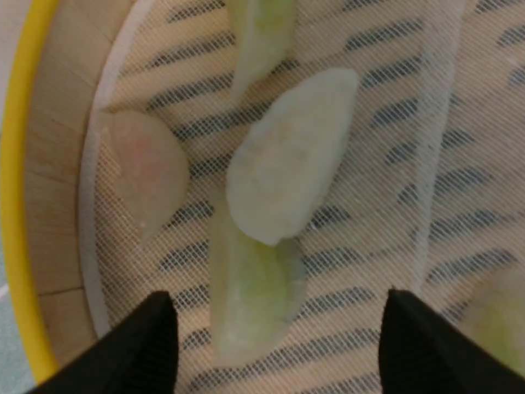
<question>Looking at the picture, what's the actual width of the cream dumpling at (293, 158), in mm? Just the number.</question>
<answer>31</answer>
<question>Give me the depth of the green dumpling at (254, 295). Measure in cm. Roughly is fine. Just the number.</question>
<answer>16</answer>
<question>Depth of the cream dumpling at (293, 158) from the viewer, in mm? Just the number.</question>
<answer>153</answer>
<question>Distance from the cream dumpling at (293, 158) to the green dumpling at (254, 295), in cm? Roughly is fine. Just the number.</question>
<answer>4</answer>
